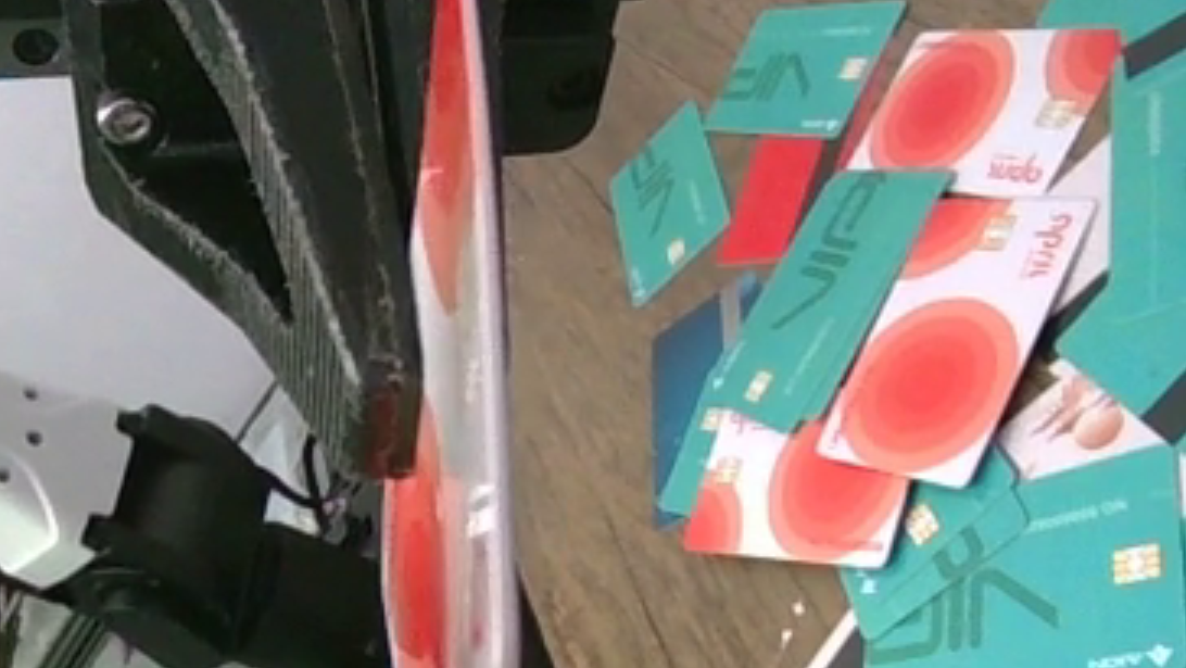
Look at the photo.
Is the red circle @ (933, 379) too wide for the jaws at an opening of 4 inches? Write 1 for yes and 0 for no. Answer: 0
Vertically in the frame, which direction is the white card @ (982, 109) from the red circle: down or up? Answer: up
